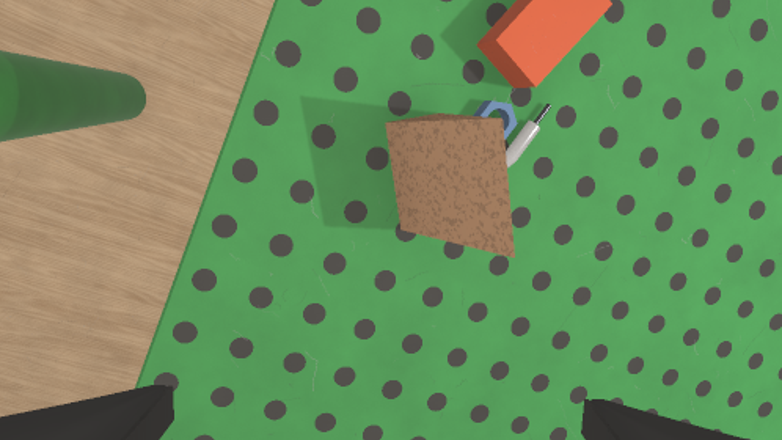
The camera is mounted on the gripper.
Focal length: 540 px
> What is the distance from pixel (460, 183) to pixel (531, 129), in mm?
98
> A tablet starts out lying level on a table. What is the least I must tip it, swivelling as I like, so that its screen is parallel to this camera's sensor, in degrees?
19
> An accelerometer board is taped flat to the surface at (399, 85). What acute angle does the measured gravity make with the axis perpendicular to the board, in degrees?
0
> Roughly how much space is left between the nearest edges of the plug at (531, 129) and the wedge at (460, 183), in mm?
40
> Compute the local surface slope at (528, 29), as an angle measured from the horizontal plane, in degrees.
0
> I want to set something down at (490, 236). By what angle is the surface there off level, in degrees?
69
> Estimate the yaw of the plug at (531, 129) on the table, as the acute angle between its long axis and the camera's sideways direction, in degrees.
52
